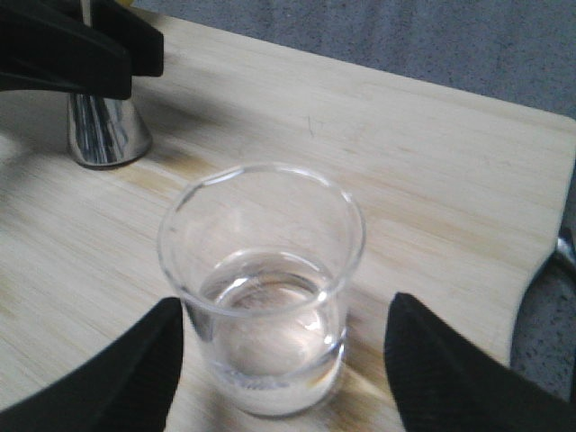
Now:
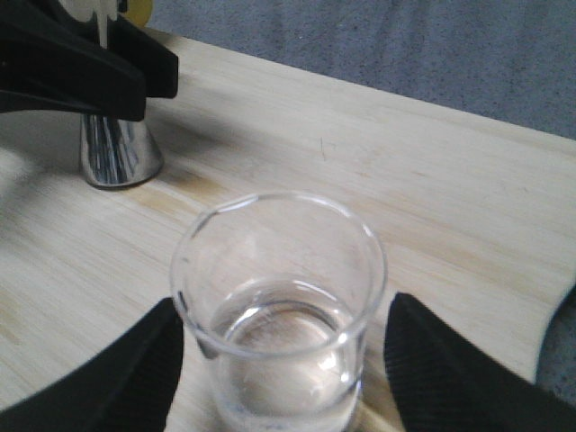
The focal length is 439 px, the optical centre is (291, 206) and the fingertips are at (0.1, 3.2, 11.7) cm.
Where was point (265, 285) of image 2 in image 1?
[252, 257]
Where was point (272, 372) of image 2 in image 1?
[259, 334]
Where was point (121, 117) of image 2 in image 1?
[107, 96]
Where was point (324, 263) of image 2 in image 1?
[310, 236]
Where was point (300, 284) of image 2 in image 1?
[285, 255]
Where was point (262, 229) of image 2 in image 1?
[247, 203]
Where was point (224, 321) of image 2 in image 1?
[213, 291]
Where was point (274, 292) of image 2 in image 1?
[262, 264]
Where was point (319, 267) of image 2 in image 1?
[305, 240]
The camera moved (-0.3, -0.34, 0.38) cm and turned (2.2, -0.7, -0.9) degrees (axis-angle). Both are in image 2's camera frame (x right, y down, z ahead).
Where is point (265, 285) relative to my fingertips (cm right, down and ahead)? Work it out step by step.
In image 1: (252, 257)
Lens distortion: small
Corrected for the turn = (252, 257) rotated by (-2.2, 0.7, 0.9) degrees = (256, 274)
Disparity in y = 274 − 285 = -11 px
Pixels from centre = 274 − 206 = 68 px
Depth = (focal length × move down − pixels from centre × move ahead) ÷ disparity = (439 × (-0.34) − 68 × 0.38) ÷ (-11) = (-149.26 − 25.84) ÷ (-11) = -175.1 ÷ (-11) = 15.9 cm
Right of the camera = (x − centre x) × depth ÷ focal length = (265 − 291) × 15.9 ÷ 439 = -0.9 cm
Down from the camera = (y − centre y) × depth ÷ focal length = (285 − 206) × 15.9 ÷ 439 = 2.9 cm
Offset = (right, down, depth) − fingertips = (-0.9, 2.9, 15.9) − (0.1, 3.2, 11.7) = (-1.0, -0.3, 4.2) cm
Between the fingers? no
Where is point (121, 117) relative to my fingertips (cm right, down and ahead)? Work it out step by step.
In image 1: (107, 96)
Lens distortion: small
Corrected for the turn = (107, 96) rotated by (-2.2, 0.7, 0.9) degrees = (116, 111)
Disparity in y = 111 − 117 = -6 px, too small to triangulate
Depth ≈ 18.2 cm
Right of the camera = (x − centre x) × depth ÷ focal length = (121 − 291) × 18.2 ÷ 439 = -7.0 cm
Down from the camera = (y − centre y) × depth ÷ focal length = (117 − 206) × 18.2 ÷ 439 = -3.7 cm
Offset = (right, down, depth) − fingertips = (-7.0, -3.7, 18.2) − (0.1, 3.2, 11.7) = (-7.1, -6.9, 6.5) cm
Between the fingers? no
